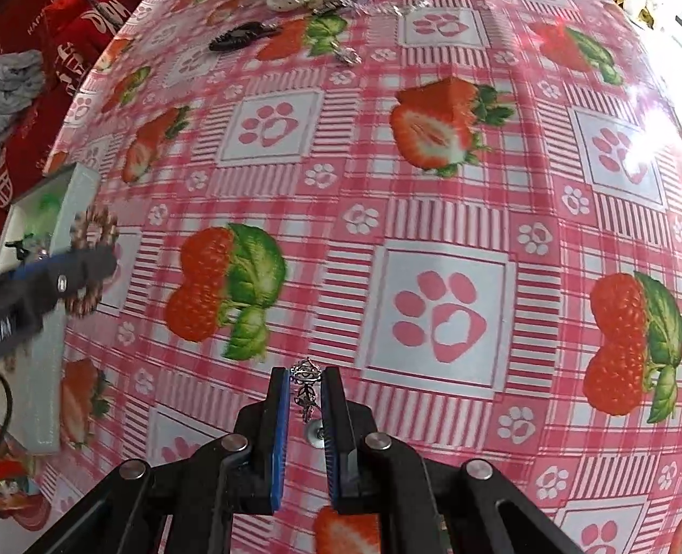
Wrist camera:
[INFO] depth at the point at (336,143): 204 millimetres
[INFO] proximity winner the point at (385,77) vs the point at (118,106): the point at (385,77)
[INFO] the point at (471,345) range from camera: 151 millimetres
[INFO] distance from the point at (385,77) to the point at (258,302): 182 millimetres
